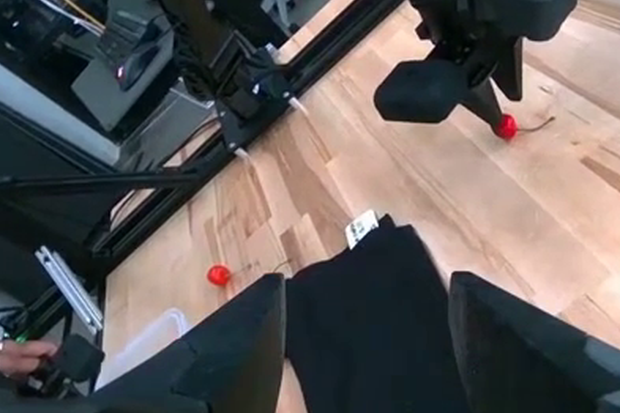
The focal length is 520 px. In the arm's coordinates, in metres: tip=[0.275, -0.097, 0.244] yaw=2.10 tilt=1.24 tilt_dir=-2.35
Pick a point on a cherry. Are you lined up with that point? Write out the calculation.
Cherry: at (507, 126)
Going straight down, the gripper lands: below the image
Offset right in the image ~ 0.012 m
Offset up in the image ~ 0.304 m
Image right, in the arm's axes = (cos(yaw), sin(yaw)) = (cos(2.10), sin(2.10)) = (-0.505, 0.863)
Image up, in the arm's axes = (-sin(yaw), cos(yaw)) = (-0.863, -0.505)
Move = offset right * image right + offset up * image up = 0.012 * (-0.505, 0.863) + 0.304 * (-0.863, -0.505) = (-0.268, -0.143) m
Target = tip + move = (0.275, -0.097) + (-0.268, -0.143) = (0.007, -0.240) m
Length of the move = sqrt((-0.268)**2 + (-0.143)**2) = 0.304 m
Lined up (within 0.02 m)? 0.304 >= 0.02, so no
